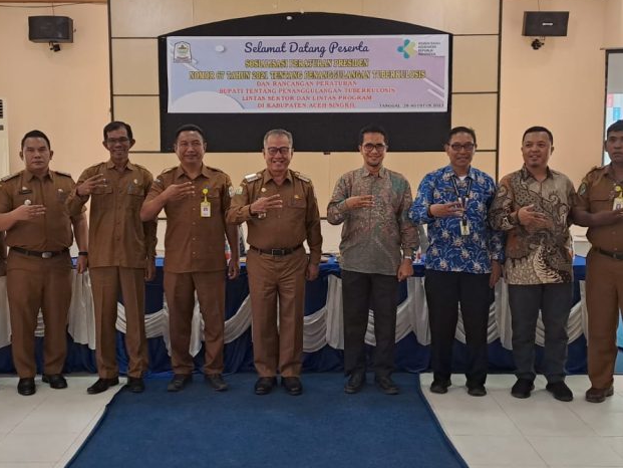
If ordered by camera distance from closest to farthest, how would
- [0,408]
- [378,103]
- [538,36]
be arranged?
[0,408]
[378,103]
[538,36]

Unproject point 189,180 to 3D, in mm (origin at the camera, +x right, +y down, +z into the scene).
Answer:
(-779, -343, 4062)

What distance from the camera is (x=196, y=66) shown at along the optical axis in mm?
7299

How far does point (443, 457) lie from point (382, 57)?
5.15 metres

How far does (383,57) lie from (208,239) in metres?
4.16

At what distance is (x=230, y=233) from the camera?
415cm

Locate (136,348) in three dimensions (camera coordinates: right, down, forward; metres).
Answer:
(-1.12, 0.73, 4.13)

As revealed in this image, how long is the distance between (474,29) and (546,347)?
15.7 feet

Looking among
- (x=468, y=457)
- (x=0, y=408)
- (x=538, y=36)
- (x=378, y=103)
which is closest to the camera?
(x=468, y=457)

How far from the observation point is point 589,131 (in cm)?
985

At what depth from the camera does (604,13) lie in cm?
969

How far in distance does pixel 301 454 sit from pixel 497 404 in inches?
54.2

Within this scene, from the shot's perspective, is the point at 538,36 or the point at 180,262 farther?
the point at 538,36

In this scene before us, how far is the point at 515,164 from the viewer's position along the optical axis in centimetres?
990

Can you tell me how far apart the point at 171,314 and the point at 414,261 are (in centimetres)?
175

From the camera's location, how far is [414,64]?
7344mm

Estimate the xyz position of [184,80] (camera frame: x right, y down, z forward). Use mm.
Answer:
(-1468, -1763, 7313)

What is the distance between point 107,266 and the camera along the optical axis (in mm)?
4023

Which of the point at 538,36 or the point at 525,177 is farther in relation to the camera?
the point at 538,36

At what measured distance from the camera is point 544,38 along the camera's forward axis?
9.71 metres

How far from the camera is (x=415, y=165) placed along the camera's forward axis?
7.79 metres

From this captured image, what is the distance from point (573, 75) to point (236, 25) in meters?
5.34
